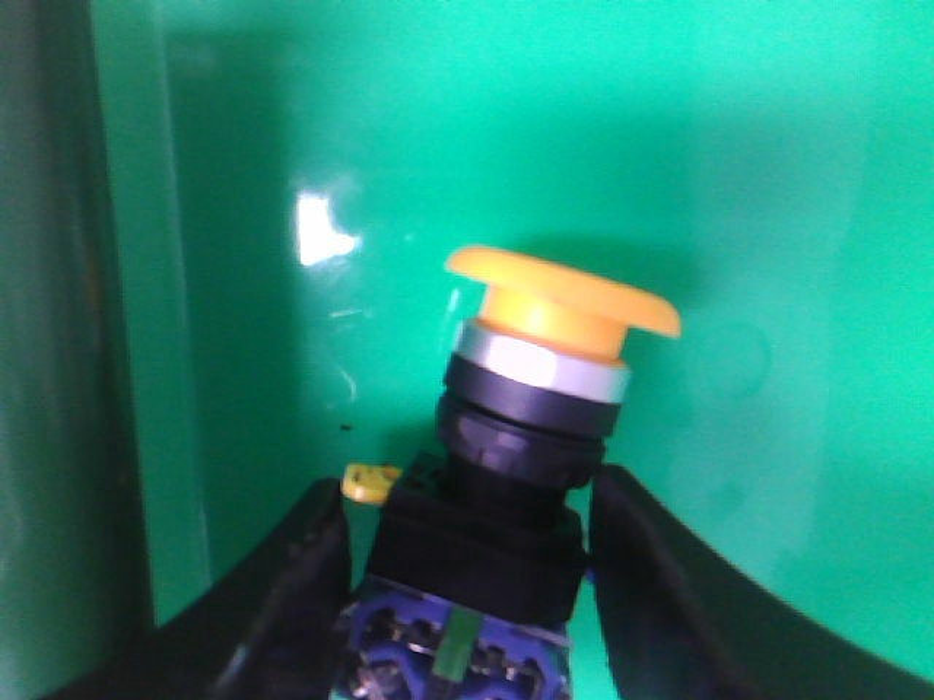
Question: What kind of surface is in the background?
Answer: A smooth, shiny green surface

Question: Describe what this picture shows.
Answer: Two dark, blurry gripper fingers are on either side of a black object with a silver ring and a flared orange top, in front of a shiny green surface.

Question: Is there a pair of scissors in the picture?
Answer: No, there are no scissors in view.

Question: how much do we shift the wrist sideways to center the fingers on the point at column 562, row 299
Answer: 0.011 m to the right

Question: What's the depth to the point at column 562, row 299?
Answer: approx. 0.097 m

